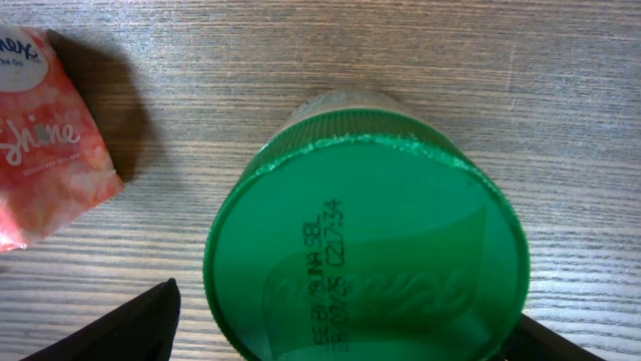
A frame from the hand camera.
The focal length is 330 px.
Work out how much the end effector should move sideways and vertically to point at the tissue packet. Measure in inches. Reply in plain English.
Jog 3.8 inches to the left and 0.9 inches up.
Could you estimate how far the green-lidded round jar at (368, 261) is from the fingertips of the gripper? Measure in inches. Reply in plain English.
It measures 1.4 inches.
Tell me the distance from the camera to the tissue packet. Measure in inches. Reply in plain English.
Close to 4.7 inches.
